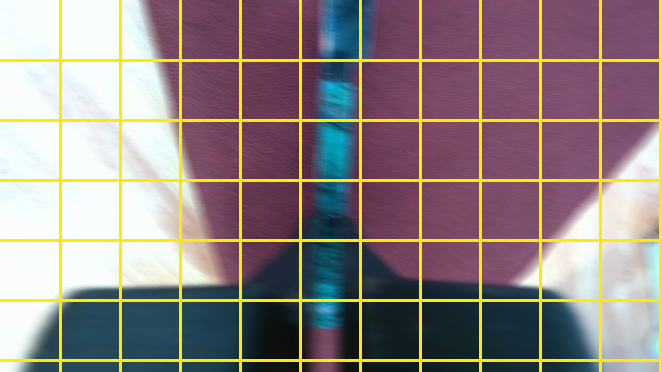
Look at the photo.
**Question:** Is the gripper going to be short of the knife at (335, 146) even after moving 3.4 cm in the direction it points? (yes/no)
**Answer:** No

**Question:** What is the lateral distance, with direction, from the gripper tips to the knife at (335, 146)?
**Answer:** 0.4 cm to the right

